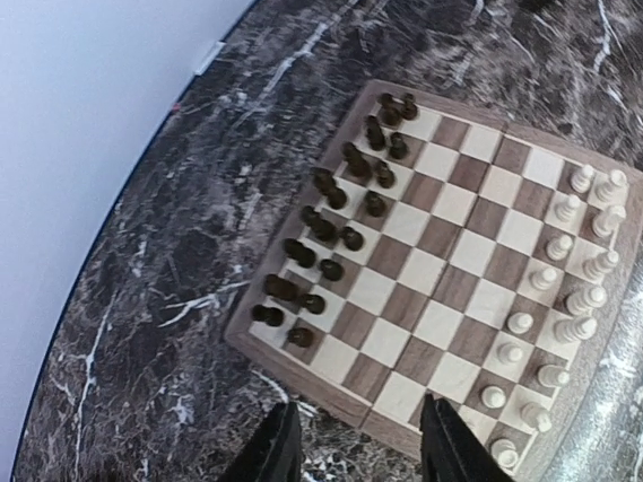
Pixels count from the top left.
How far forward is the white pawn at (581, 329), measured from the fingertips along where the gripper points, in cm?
11.6
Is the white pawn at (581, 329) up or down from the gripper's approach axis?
down
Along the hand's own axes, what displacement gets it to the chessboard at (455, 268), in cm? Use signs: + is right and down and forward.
7.6, 6.9, 18.4
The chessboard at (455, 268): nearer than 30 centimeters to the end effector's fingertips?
Yes
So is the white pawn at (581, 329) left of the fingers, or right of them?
right
